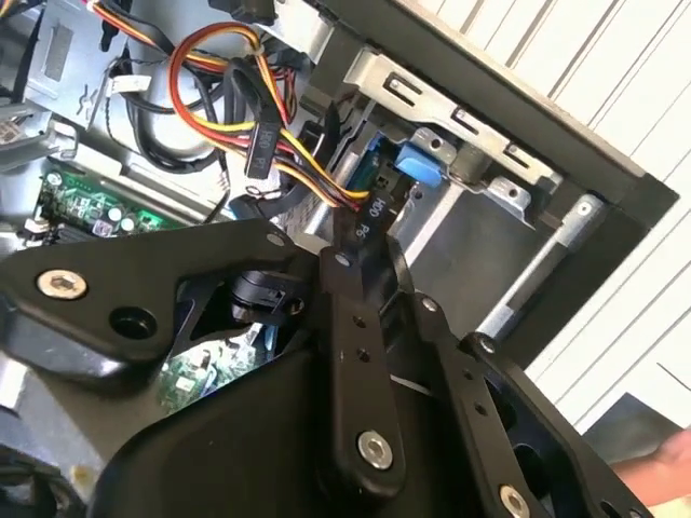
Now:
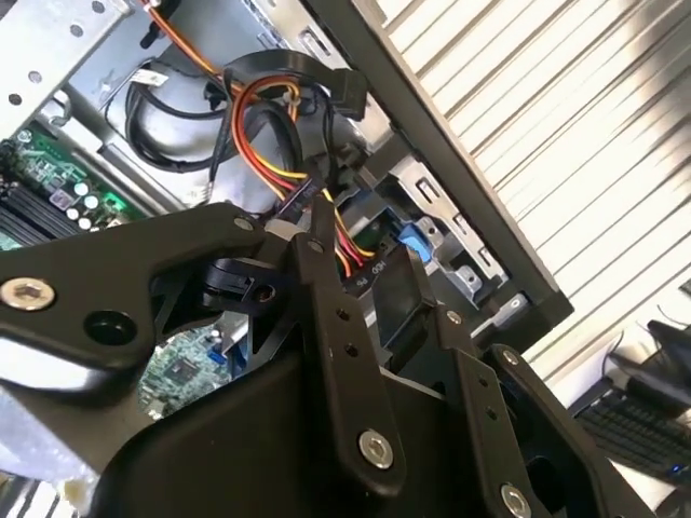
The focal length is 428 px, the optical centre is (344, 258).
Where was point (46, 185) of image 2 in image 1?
[88, 219]
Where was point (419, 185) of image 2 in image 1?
[389, 85]
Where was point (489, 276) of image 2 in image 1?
[532, 182]
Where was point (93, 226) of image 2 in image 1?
hidden
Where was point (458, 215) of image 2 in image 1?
[457, 110]
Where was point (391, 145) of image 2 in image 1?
[334, 45]
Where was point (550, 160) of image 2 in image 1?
[630, 21]
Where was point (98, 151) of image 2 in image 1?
[122, 173]
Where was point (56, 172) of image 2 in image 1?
[92, 204]
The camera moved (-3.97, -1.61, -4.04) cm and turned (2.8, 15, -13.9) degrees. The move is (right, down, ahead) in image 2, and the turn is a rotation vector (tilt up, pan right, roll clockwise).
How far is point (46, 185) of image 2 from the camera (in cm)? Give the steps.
In image 1: (88, 219)
Lens distortion: small
With the camera's turn undone = (88, 219) rotated by (-2.8, -15, 13.9) degrees = (-73, 145)
Parallax in x = -73 − 46 = -119 px
Pixels from centre = -73 − 344 = -417 px
Depth = (focal length × move right − pixels from centre × move ahead) / parallax = (428 × (-3.97) − (-417) × (-4.04)) / (-119) = (-1699.16 − 1684.68) / (-119) = -3383.84 / (-119) = 28.4 cm
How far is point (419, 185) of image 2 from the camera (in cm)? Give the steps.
In image 1: (389, 85)
Lens distortion: small
With the camera's turn undone = (389, 85) rotated by (-2.8, -15, 13.9) degrees = (315, 112)
Parallax in x = 315 − 419 = -104 px
Pixels from centre = 315 − 344 = -29 px
Depth = (focal length × move right − pixels from centre × move ahead) / parallax = (428 × (-3.97) − (-29) × (-4.04)) / (-104) = (-1699.16 − 117.16) / (-104) = -1816.32 / (-104) = 17.5 cm
